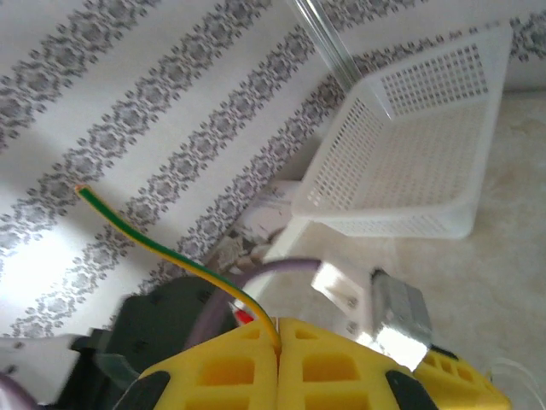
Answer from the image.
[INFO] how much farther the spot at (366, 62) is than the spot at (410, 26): 15 cm
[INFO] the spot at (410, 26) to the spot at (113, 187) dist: 62 cm
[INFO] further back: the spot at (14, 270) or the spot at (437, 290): the spot at (14, 270)
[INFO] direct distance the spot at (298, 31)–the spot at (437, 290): 60 cm
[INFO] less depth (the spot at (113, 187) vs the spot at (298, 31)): the spot at (113, 187)
